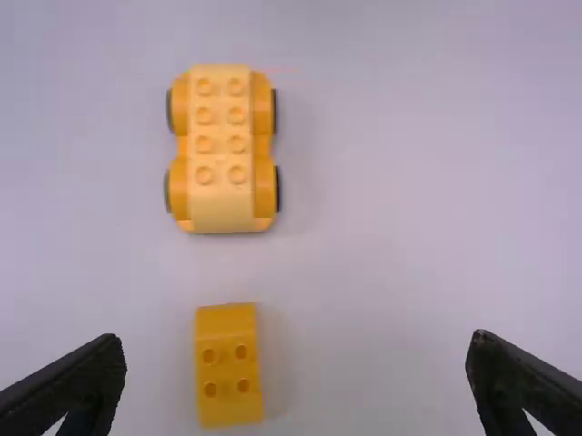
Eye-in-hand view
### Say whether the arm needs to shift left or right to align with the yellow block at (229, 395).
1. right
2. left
2

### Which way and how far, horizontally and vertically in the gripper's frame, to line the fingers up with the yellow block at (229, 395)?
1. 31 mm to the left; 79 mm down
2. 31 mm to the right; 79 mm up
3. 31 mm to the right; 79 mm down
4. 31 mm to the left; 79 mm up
1

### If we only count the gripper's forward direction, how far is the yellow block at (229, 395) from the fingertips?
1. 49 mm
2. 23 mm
1

